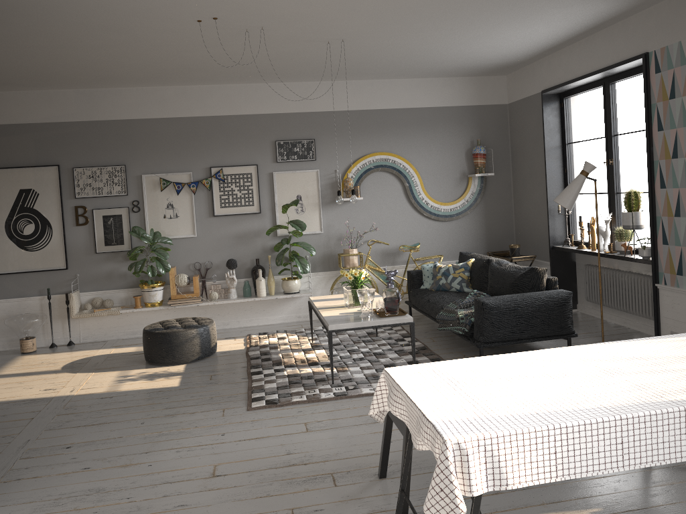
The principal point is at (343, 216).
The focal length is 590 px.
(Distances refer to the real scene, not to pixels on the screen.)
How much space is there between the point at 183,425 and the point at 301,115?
429 cm

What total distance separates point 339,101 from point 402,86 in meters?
0.84

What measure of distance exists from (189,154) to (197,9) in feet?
9.94

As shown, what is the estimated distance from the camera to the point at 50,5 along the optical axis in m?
4.11

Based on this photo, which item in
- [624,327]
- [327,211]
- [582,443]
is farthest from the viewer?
[327,211]

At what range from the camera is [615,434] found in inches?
75.6

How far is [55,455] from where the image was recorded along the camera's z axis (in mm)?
3820

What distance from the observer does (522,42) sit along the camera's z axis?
6.08 metres

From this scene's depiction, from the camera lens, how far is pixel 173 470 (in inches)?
137

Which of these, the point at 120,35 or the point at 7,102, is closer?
the point at 120,35

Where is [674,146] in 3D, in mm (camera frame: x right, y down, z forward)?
(2757, -580, 4932)

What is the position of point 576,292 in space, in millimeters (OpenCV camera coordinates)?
(2778, 908, 7051)

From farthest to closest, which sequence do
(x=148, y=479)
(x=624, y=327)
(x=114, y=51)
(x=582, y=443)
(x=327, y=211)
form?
(x=327, y=211) > (x=624, y=327) > (x=114, y=51) > (x=148, y=479) > (x=582, y=443)

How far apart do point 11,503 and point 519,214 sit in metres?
6.34

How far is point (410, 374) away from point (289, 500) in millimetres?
1125

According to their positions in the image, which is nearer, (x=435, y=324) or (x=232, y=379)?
(x=232, y=379)

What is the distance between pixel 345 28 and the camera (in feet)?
16.9

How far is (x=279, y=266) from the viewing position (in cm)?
744

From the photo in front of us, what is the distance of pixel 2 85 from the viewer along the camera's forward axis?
6.52 metres

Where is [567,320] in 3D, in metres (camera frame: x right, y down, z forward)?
(1.95, 0.90, 5.15)

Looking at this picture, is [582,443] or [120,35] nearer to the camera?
[582,443]

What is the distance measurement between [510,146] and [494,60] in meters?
1.42

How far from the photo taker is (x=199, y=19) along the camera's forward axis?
4643 millimetres
